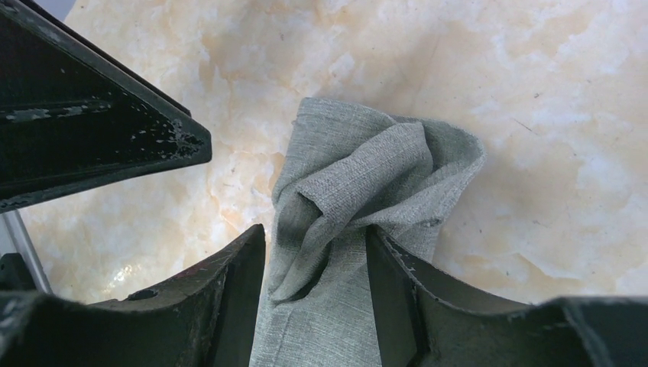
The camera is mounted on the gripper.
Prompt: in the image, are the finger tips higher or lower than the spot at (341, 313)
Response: higher

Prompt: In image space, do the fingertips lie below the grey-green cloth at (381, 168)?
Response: yes

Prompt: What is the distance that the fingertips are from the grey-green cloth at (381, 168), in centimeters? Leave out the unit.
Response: 4.2

